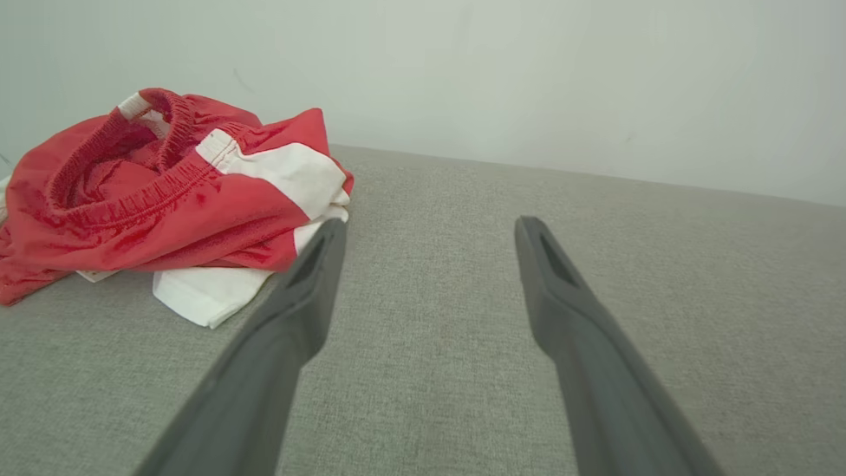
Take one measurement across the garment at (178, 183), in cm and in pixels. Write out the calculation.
True size ≈ 20.9 cm
Endpoints: (4, 206), (339, 163)
Apparent size = sqrt((339 - 4)^2 + (206 - 163)^2) = 338 px
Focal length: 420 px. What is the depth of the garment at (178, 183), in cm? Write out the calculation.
Depth = focal length * true size / apparent size = 420 * 20.9 / 338 = 26.0 cm
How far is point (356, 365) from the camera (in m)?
0.238
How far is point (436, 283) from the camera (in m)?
0.292
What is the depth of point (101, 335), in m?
0.245
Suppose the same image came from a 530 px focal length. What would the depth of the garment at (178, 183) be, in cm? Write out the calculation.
Depth = focal length * true size / apparent size = 530 * 20.9 / 338 = 32.8 cm
